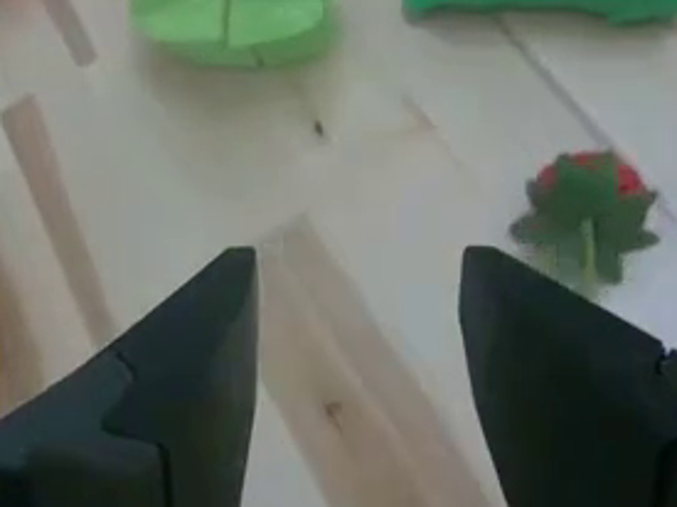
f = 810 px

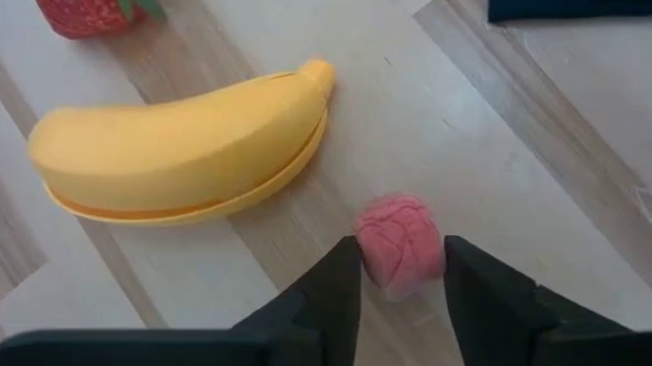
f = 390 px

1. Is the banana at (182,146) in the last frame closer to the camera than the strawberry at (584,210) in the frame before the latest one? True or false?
true
